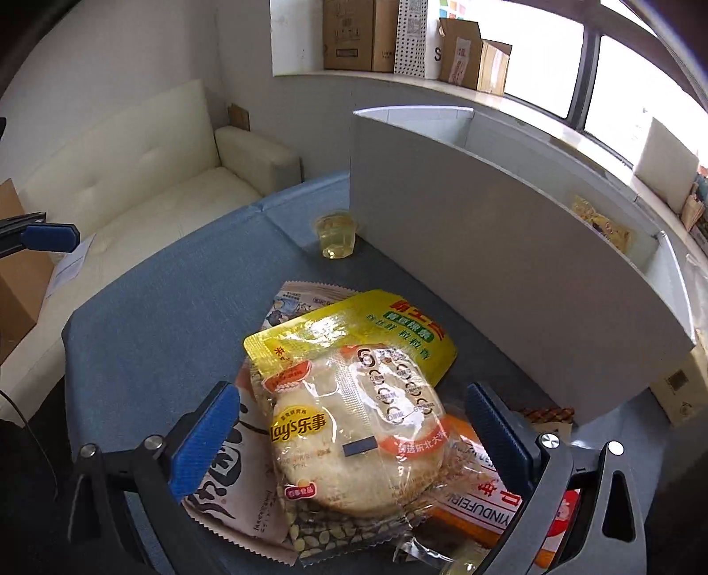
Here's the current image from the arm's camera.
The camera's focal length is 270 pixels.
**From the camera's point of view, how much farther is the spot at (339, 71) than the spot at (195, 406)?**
Just about 36.1 centimetres.

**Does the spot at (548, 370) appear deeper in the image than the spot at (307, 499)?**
Yes

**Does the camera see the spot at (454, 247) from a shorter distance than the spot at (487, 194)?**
No

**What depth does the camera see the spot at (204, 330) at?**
Roughly 19.2 centimetres.

